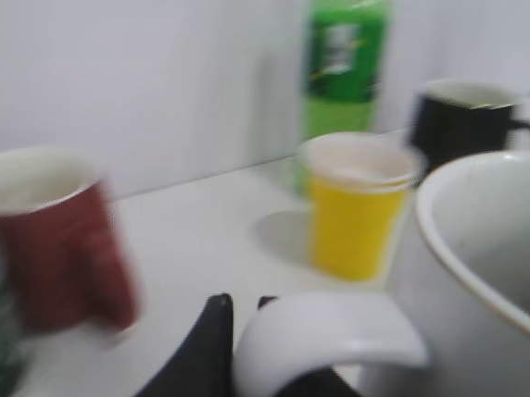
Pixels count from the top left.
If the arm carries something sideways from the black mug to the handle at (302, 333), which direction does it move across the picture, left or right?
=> left
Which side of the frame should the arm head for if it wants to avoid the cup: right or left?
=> right
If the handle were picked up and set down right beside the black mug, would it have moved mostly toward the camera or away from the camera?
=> away from the camera
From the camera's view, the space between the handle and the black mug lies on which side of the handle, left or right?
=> right
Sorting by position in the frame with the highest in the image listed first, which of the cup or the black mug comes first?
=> the black mug
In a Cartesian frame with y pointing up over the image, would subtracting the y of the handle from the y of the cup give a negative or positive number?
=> positive
